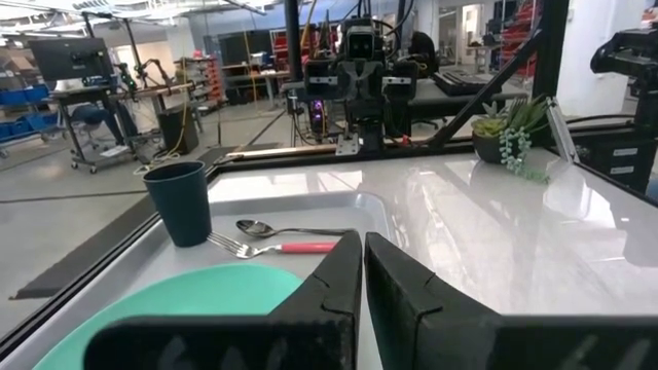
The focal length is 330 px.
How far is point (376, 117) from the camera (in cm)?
69.0
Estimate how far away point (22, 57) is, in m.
3.50
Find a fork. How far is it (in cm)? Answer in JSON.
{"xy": [269, 247], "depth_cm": 41.2}
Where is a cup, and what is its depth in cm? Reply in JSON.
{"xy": [177, 201], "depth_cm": 43.2}
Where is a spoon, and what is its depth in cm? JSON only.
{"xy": [280, 228], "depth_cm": 46.5}
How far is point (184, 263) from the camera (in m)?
0.42
